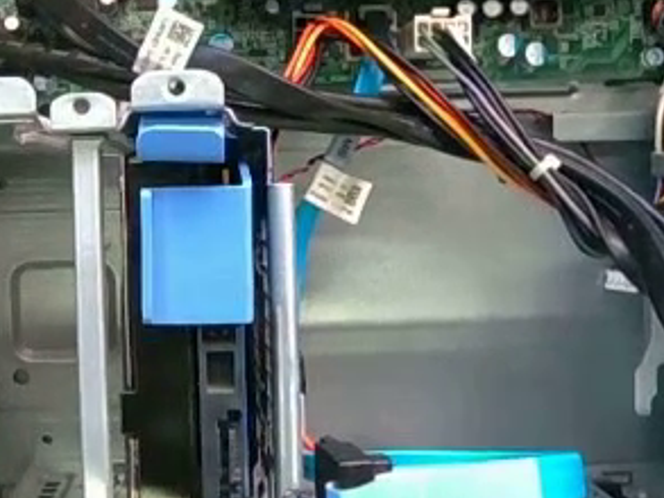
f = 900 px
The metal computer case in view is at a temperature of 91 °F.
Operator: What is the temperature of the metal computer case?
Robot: 91 °F
Operator: How far away does the spot seen at (28,331) sit from the point where this was shot in millimetres?
Robot: Roughly 313 millimeters.
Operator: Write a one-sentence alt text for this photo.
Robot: The inside of an open computer case, with bundled cables, blue plastic parts and bare metal panels.
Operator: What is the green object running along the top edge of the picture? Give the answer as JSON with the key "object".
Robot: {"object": "circuit board"}
Operator: Kindly provide the distance between point (223,62) and the spot seen at (28,331). Give it in millimetres.
Robot: Roughly 137 millimeters.
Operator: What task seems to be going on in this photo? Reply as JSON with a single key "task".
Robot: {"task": "working on the inside of an open desktop computer"}
Operator: Estimate the camera's range to the spot seen at (230,433). Give it in millimetres.
Robot: Roughly 177 millimeters.
Operator: I'm wondering how far point (62,191) is from the spot seen at (230,433). Give it in millimetres.
Robot: Roughly 165 millimeters.
